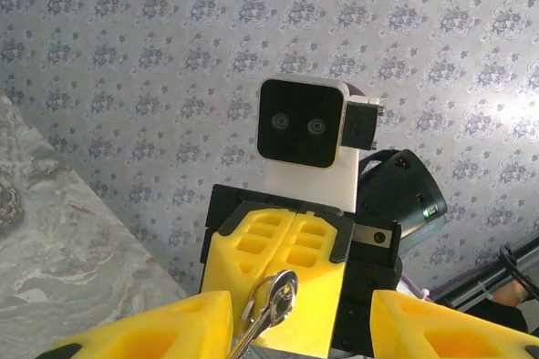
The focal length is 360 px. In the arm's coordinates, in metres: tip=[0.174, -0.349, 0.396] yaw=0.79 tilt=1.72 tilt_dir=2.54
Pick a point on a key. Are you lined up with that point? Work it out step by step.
Key: pixel (283, 291)
Where the gripper would land if lowered straight down: (252, 345)
Gap right in the picture ~ -0.001 m
Gap up in the picture ~ 0.014 m
Picture right, in the arm's axes = (cos(yaw), sin(yaw)) = (cos(0.79), sin(0.79)) = (0.704, 0.710)
Picture up, in the arm's axes = (-sin(yaw), cos(yaw)) = (-0.710, 0.704)
Move = gap right * picture right + gap up * picture up = -0.001 * (0.704, 0.710) + 0.014 * (-0.710, 0.704) = (-0.011, 0.009) m
Goal = tip + move = (0.174, -0.349) + (-0.011, 0.009) = (0.163, -0.340) m
Distance to move = sqrt((-0.011)**2 + 0.009**2) = 0.014 m
Lined up (within 0.02 m)? 0.014 < 0.02, so yes
